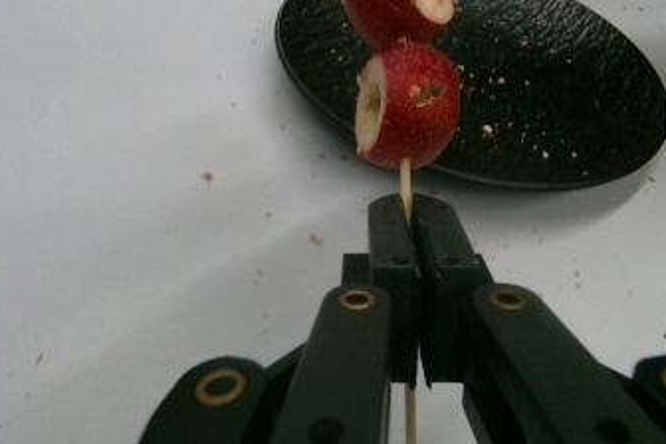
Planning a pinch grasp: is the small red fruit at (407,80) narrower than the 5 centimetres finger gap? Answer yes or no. yes
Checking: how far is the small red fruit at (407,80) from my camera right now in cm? 8.4
